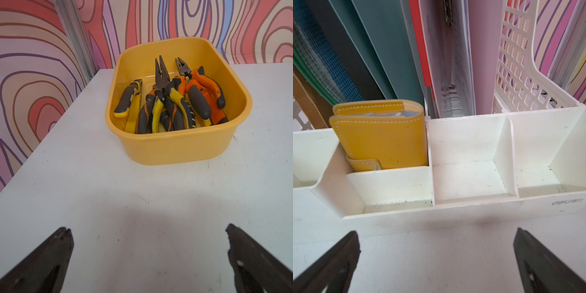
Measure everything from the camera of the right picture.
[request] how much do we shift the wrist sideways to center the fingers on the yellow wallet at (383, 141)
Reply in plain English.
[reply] In the left-right direction, the yellow wallet at (383, 141) is displaced from the claw by 5.2 centimeters left.
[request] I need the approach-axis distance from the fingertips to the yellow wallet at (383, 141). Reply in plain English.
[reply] In the pointing direction, the distance still to close between the jaws and the yellow wallet at (383, 141) is 6.7 centimeters.
